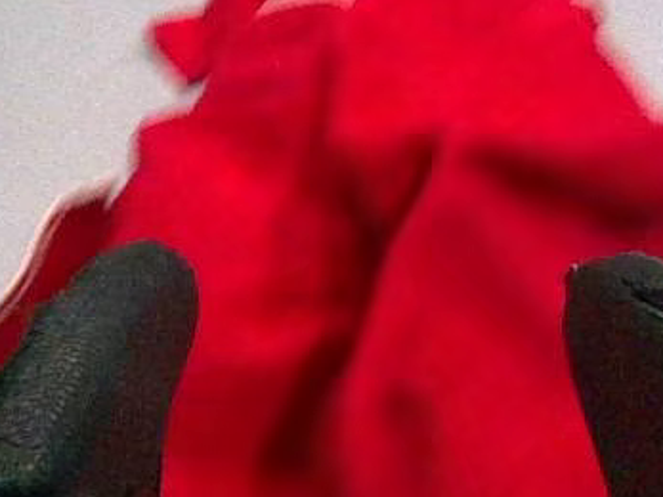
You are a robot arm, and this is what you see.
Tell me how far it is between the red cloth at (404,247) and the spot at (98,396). 106 millimetres.
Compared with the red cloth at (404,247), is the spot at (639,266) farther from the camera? No.
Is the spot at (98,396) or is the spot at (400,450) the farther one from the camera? The spot at (400,450).
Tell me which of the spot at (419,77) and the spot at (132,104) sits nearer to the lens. The spot at (419,77).
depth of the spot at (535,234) 177 millimetres.
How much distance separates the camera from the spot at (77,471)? 61 millimetres.
